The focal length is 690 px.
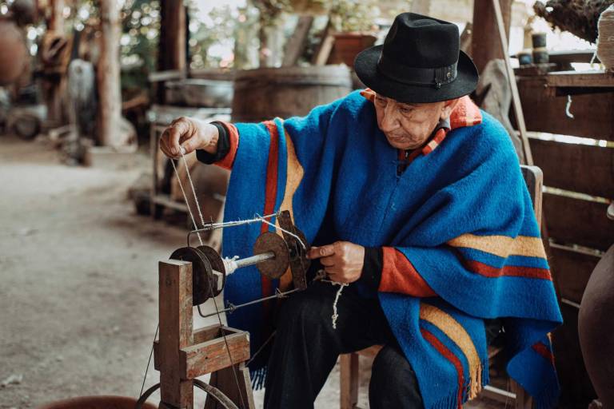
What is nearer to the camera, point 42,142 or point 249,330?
point 249,330

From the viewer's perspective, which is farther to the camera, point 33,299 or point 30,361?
point 33,299

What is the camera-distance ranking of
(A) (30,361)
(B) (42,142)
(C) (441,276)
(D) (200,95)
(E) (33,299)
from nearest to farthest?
(C) (441,276), (A) (30,361), (E) (33,299), (D) (200,95), (B) (42,142)

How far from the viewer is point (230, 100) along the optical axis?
18.3 ft

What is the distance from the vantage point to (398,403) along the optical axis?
5.82ft

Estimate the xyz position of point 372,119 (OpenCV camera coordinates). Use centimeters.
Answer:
(20, -26, 211)

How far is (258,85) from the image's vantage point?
3.93m

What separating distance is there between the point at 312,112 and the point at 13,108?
507 inches

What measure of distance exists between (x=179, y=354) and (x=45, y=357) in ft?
5.77

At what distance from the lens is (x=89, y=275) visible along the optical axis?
4.33 metres

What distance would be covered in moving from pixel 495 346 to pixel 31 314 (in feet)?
8.40

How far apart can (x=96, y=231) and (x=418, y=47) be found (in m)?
4.21

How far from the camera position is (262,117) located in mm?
3941

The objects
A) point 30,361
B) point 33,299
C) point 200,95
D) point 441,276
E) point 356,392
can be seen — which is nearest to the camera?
point 441,276

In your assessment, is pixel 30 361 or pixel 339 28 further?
pixel 339 28

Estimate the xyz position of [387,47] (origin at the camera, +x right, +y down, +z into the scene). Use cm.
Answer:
(22, -43, 188)

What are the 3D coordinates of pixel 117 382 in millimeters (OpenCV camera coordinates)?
(-790, 741, 2861)

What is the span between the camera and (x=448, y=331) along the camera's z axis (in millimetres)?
1859

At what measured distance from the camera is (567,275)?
2738 millimetres

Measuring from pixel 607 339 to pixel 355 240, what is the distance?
28.6 inches

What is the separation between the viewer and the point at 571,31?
248cm

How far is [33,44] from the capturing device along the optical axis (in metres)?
15.7

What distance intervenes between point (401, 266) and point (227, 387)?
0.56 m
